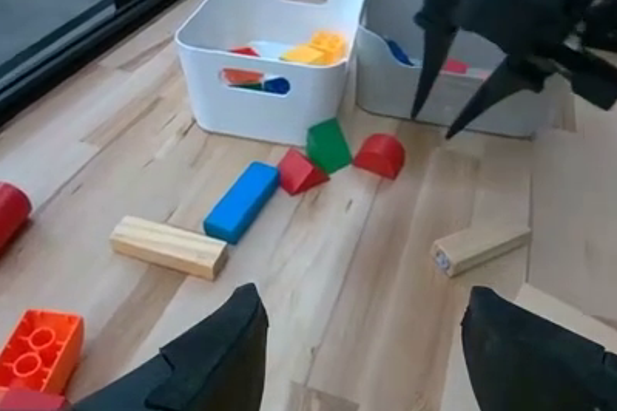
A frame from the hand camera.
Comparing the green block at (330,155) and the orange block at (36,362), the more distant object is the green block.
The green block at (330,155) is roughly 4 centimeters across.
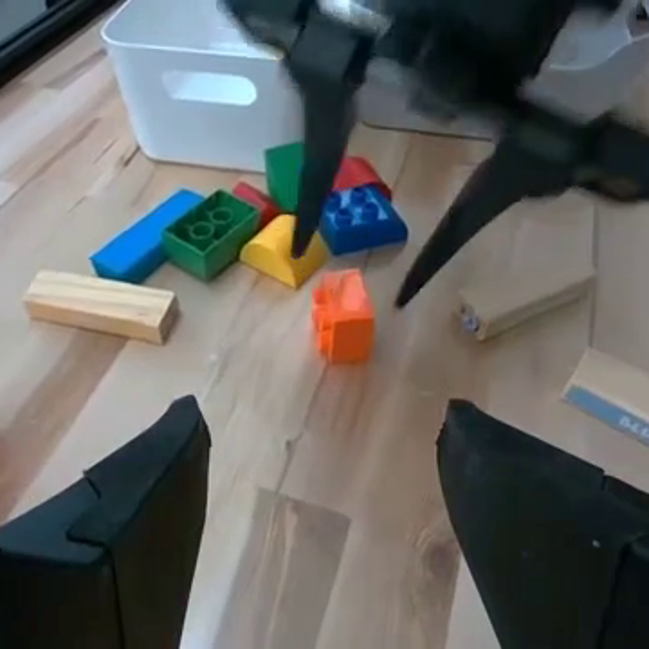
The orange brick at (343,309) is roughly 3 centimeters across.
